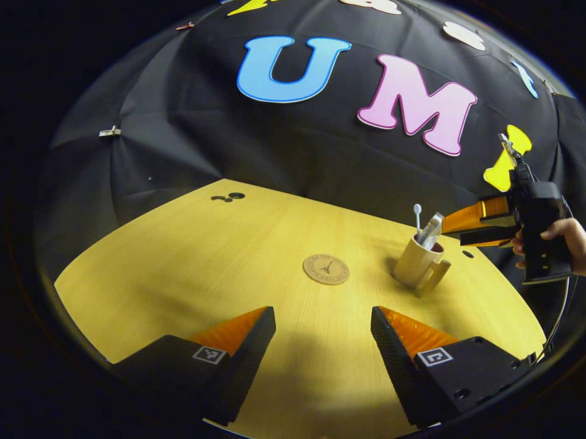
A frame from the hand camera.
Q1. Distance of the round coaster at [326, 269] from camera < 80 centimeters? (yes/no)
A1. yes

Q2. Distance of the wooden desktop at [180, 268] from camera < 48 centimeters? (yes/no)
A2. yes

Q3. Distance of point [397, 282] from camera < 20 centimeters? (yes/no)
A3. no

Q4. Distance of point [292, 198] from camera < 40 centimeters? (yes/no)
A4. no

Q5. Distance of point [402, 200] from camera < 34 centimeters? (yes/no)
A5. no

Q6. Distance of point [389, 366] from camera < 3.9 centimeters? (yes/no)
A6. no

